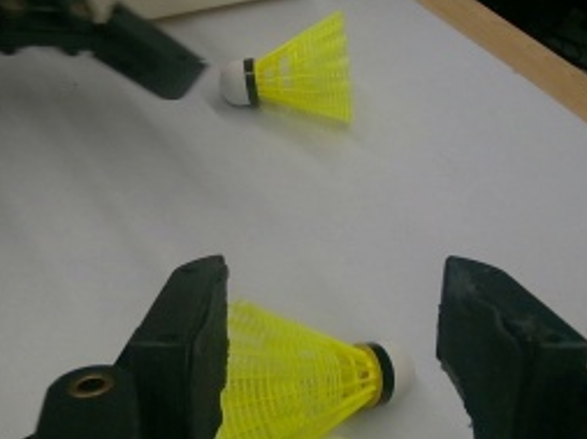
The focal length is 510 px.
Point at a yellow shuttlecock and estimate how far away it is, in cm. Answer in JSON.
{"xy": [298, 80], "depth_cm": 30.6}
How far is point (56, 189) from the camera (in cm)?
26.1
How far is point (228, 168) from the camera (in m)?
0.287
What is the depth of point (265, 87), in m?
0.306
